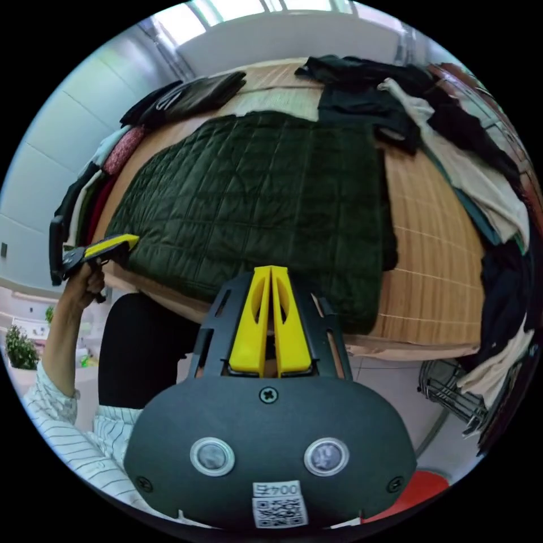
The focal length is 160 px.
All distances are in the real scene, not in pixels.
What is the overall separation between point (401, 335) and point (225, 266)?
1.036 ft

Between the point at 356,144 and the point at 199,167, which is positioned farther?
the point at 199,167

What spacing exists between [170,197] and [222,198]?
148mm

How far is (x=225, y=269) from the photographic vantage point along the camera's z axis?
0.235 m

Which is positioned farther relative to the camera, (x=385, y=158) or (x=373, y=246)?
(x=385, y=158)

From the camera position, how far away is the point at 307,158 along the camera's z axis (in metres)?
0.241

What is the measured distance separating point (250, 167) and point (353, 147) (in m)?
0.202

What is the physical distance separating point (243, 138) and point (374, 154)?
29.0 centimetres

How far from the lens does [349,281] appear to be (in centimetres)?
19.1

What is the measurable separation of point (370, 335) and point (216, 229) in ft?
1.020

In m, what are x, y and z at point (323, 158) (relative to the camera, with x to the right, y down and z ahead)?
(0.093, -0.216, 0.233)

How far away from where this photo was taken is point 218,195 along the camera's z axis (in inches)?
10.41

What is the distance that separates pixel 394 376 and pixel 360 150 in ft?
3.961

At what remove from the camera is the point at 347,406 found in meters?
0.040

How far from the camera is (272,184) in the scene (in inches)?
9.77

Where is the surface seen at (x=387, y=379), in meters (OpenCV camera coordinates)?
(0.747, 0.664, 0.733)

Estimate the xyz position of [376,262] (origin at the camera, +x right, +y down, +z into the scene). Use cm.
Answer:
(13.6, -1.8, 18.0)

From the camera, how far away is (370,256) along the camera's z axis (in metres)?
0.184

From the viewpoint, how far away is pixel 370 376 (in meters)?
0.771

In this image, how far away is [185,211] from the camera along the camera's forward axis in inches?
10.61
